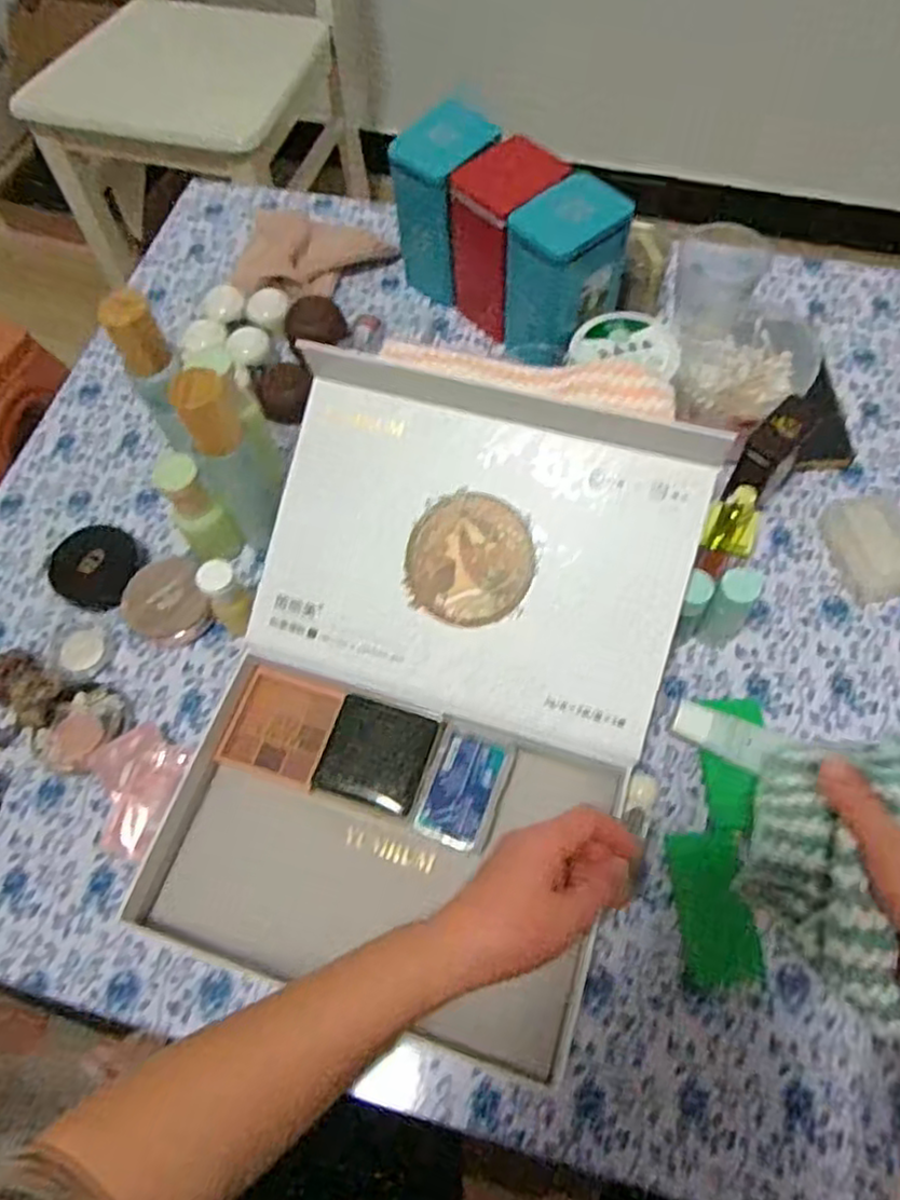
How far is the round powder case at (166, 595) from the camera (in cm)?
58.1
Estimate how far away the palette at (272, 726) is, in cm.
52.4
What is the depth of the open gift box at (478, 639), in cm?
48.6
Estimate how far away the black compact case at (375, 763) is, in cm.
51.4
